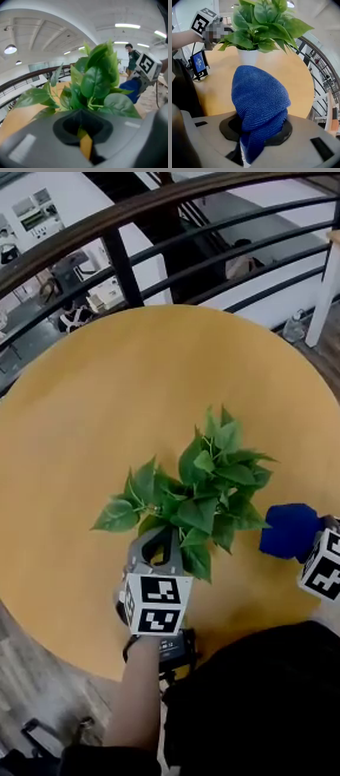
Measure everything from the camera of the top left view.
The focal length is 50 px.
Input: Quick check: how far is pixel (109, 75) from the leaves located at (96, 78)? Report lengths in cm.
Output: 2.7 centimeters
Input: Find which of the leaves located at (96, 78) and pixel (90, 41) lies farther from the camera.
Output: pixel (90, 41)
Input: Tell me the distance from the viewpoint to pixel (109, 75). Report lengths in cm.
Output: 9.5 centimeters
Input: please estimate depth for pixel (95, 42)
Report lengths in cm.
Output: 236.0 centimeters
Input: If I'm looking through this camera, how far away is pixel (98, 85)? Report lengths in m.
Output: 0.099 meters
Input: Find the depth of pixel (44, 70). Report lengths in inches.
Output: 25.6 inches
